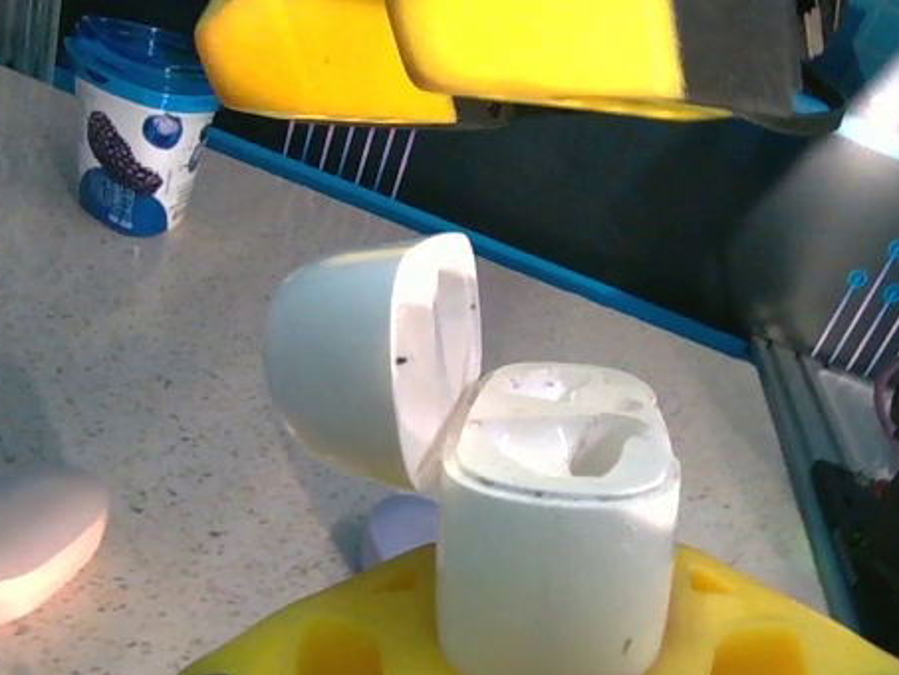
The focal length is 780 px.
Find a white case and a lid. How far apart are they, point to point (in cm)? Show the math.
White case: pixel (560, 566), depth ~ 5.6 cm
Lid: pixel (374, 358), depth ~ 6.6 cm
Offset across the image ~ 2.2 cm
Depth offset = 6.6 - 5.6 = 1.0 cm
Distance = sqrt(offset across the image**2 + depth offset**2) = sqrt(2.2**2 + 1.0**2) = 2.4 cm
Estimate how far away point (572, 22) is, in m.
0.104
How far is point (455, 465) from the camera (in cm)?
6.2
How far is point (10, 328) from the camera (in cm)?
36.6
